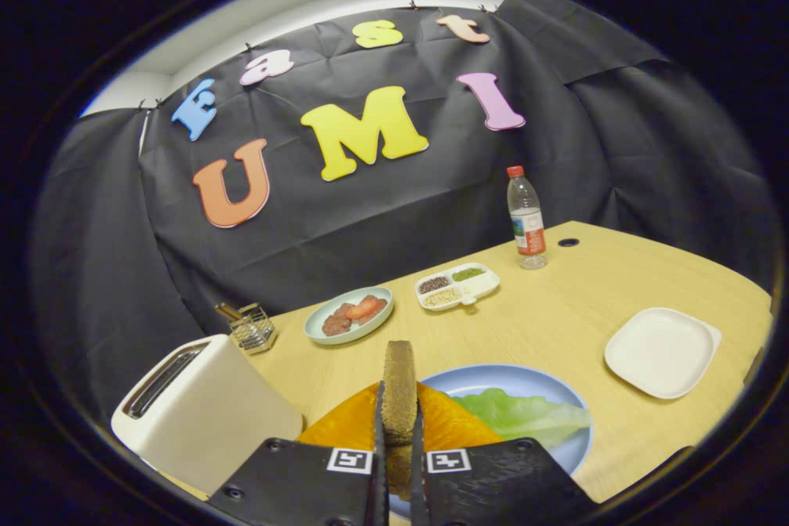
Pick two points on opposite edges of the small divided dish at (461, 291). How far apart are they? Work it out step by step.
True size ~ 16.3 cm
Opposite edges: (418, 299), (495, 275)
Apparent size = sqrt((495 - 418)**2 + (299 - 275)**2) = 81 px
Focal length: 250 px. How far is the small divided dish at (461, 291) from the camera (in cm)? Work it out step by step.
Distance = focal length * true size / apparent size = 250 * 16.3 / 81 = 50.3 cm
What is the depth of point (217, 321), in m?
0.74
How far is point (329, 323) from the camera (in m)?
0.50
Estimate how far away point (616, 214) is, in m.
0.74
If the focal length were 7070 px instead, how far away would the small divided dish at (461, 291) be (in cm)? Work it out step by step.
Distance = focal length * true size / apparent size = 7070 * 16.3 / 81 = 1422.7 cm
